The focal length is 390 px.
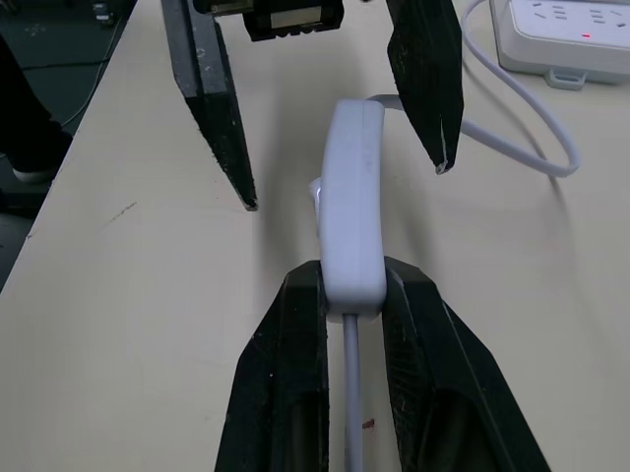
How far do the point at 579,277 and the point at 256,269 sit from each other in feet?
0.526

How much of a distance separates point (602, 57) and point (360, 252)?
0.928 feet

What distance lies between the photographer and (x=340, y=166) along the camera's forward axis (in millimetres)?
93

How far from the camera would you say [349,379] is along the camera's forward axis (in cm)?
8.3

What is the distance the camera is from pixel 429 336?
0.217ft

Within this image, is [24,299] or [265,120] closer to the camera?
[24,299]

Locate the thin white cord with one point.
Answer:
[540, 106]

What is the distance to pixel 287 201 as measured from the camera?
0.204 m

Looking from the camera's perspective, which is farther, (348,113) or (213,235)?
(213,235)

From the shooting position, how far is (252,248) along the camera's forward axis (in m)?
0.190

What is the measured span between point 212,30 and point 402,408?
0.335 feet

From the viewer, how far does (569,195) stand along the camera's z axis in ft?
0.710

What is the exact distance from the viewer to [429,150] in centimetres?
12.0

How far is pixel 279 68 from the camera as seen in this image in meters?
0.261

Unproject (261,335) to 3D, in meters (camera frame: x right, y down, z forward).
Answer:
(-0.009, 0.018, 0.069)

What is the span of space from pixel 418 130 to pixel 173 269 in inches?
4.91

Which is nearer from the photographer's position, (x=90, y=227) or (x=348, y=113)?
(x=348, y=113)

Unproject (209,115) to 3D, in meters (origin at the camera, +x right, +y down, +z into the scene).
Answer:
(-0.026, -0.031, 0.101)
